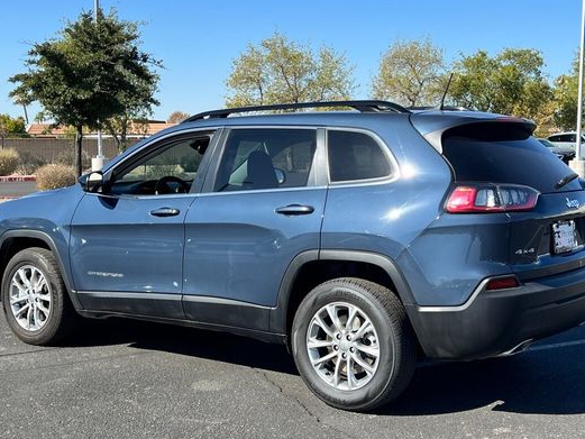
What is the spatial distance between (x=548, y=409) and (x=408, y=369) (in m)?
0.99

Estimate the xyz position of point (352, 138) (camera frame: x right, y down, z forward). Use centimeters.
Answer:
(37, -50, 471)

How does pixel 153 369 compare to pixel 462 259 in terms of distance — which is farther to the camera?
pixel 153 369

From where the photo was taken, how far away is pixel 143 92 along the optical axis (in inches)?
806

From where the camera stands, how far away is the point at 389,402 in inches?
176

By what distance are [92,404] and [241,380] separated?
40.4 inches

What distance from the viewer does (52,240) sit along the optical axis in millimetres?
5732

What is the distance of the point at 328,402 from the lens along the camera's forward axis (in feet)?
15.1

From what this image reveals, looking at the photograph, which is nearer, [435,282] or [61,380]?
[435,282]

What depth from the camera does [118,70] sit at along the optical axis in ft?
65.4

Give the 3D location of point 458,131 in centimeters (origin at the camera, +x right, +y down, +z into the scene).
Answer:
(99, -52, 454)

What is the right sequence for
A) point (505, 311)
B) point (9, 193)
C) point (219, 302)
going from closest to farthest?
1. point (505, 311)
2. point (219, 302)
3. point (9, 193)

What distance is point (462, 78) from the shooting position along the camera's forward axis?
191ft

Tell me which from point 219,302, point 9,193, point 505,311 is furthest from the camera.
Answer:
point 9,193

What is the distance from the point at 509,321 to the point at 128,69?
17.7 meters

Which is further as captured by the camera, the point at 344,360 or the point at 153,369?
the point at 153,369

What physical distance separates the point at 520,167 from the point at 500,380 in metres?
1.56

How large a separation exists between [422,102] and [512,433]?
51.6 meters

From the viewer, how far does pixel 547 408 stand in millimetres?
4655

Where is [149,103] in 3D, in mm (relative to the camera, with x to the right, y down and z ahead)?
(-4080, -3309, 21701)

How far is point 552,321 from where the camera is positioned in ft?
14.4

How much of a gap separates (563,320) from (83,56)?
680 inches

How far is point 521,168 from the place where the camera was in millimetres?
4587
